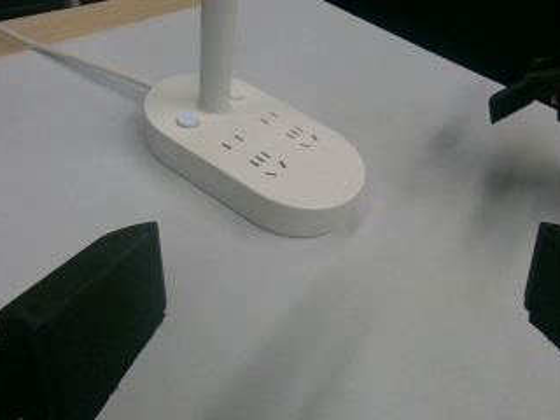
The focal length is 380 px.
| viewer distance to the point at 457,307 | 25 centimeters |
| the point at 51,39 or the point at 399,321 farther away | The point at 51,39 |
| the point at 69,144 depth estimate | 29 centimeters |
